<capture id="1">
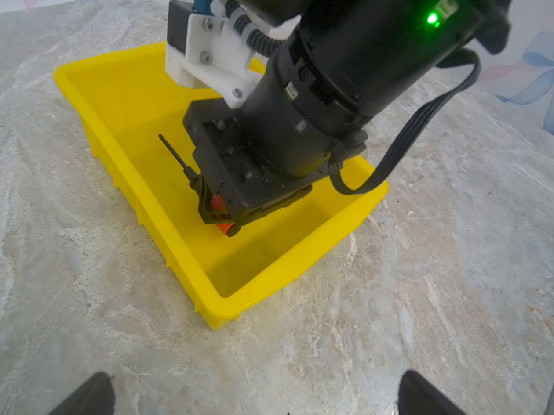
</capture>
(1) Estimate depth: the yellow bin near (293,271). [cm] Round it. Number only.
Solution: 19
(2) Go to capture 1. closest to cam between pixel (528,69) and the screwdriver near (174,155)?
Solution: screwdriver near (174,155)
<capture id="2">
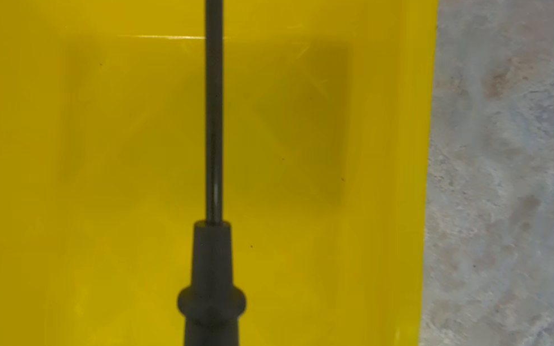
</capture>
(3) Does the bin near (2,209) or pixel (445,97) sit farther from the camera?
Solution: pixel (445,97)
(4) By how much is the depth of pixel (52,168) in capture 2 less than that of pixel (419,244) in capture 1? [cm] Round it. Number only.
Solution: 13
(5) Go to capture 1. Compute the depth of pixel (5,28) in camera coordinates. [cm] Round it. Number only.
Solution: 35
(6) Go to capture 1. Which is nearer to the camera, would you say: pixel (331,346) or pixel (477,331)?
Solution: pixel (331,346)
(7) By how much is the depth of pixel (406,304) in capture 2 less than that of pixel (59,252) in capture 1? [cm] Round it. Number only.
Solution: 9
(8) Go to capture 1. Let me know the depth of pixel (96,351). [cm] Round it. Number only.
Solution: 19
